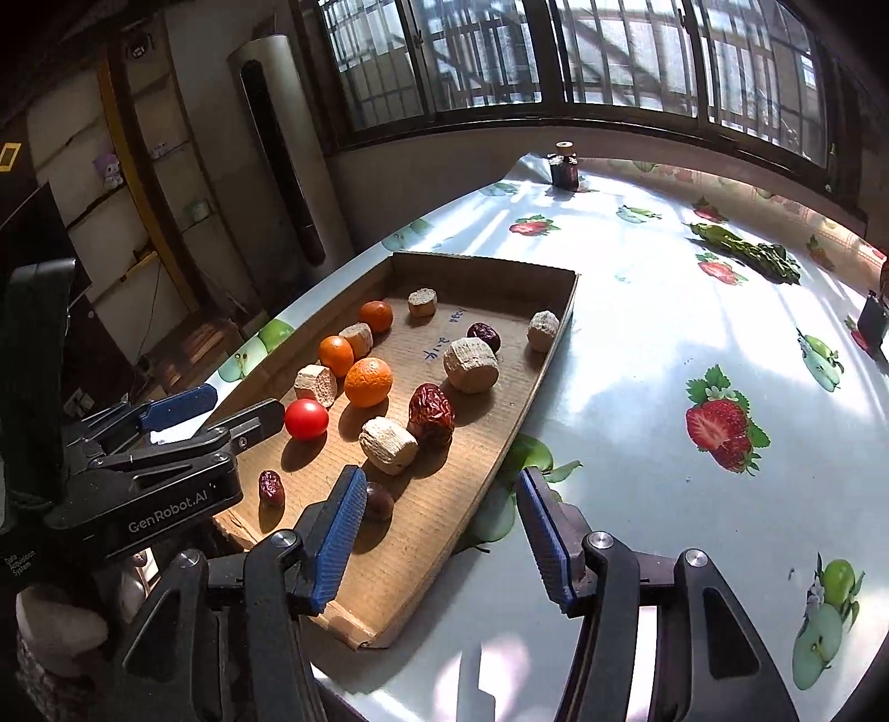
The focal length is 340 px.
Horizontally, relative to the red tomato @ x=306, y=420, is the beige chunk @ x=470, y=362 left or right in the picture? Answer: Right
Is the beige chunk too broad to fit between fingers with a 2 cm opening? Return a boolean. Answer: True
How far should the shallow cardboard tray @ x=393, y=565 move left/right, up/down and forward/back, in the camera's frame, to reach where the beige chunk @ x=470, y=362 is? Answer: 4.4 cm to the right, 10.9 cm up and 5.4 cm forward
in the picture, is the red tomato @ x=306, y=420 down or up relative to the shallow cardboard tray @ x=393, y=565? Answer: Up
